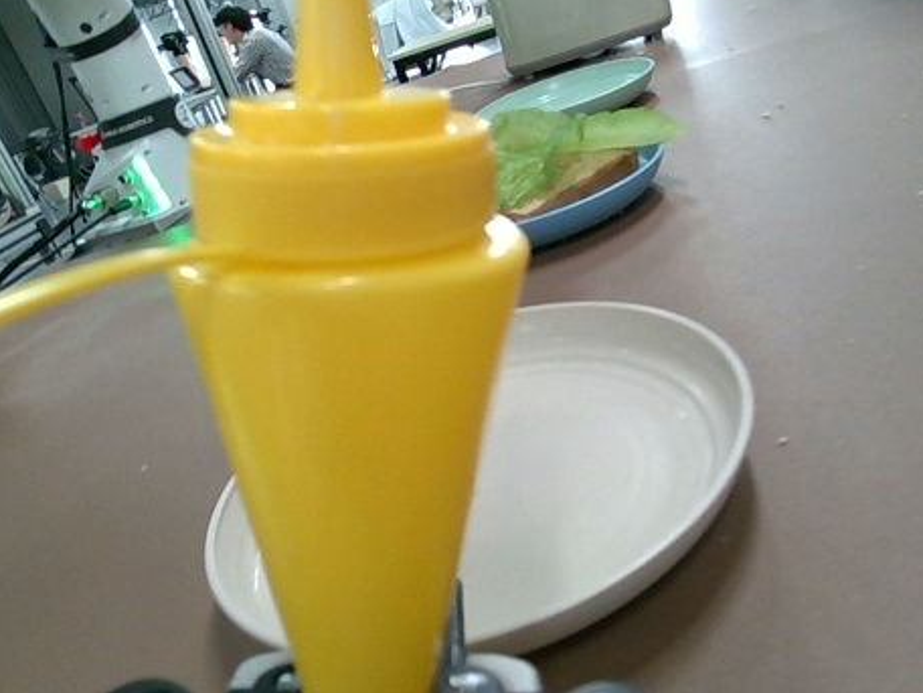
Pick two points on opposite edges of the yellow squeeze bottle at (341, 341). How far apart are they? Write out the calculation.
Real span ≈ 3.5 cm
Edge pixels: (207, 383), (517, 288)
Span in pixels = √((517 - 207)² + (383 - 288)²) = 324 px
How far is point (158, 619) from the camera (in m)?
0.289
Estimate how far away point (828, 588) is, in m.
0.206
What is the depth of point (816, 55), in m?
0.734
